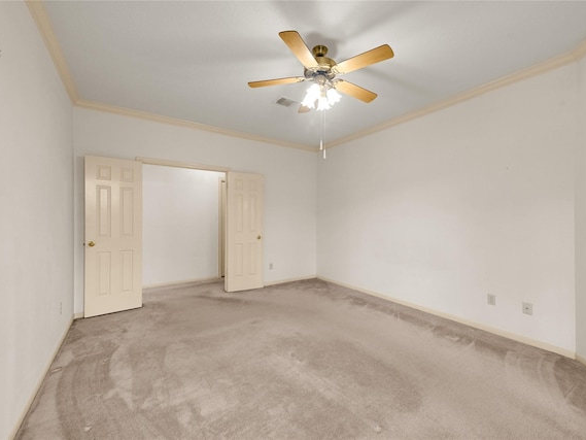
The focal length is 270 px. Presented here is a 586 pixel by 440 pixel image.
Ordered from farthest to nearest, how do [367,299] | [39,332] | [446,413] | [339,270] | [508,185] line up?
1. [339,270]
2. [367,299]
3. [508,185]
4. [39,332]
5. [446,413]

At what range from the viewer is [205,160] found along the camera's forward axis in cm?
437

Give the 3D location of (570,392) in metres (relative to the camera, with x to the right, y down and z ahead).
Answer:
(1.98, 1.22, 1.85)

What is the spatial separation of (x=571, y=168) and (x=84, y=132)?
17.5ft

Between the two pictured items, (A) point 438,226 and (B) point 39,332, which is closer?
(B) point 39,332

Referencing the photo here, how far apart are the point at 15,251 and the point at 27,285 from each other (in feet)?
1.01

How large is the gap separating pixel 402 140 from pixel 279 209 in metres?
2.44

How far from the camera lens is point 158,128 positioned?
4008mm

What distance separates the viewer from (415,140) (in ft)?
12.0

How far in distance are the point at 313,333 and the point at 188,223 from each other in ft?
11.7

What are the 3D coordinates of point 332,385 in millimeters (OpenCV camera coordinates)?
(297, 1231, 1984)

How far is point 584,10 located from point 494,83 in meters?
0.94

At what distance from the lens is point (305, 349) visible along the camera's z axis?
2.54 meters

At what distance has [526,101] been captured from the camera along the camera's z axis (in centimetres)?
259

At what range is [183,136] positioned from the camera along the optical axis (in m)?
4.20

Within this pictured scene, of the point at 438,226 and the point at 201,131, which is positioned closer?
the point at 438,226

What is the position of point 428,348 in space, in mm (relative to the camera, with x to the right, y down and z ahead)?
(1309, 1232, 2528)

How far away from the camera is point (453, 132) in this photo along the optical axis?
3218mm

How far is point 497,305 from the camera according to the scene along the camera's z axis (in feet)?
9.11

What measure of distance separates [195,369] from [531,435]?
229 cm

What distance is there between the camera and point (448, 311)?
128 inches

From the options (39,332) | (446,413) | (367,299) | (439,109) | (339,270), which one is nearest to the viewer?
(446,413)

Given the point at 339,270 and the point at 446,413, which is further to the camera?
the point at 339,270
